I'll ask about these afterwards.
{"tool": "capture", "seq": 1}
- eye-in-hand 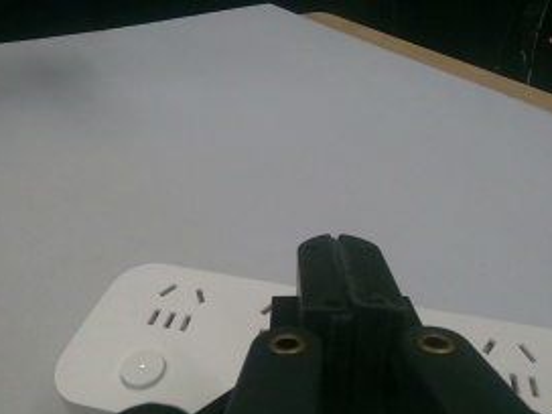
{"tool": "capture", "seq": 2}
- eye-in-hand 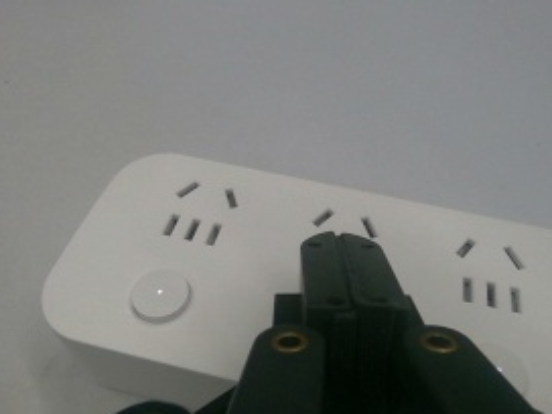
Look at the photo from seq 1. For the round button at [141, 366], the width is 0.015 meters.
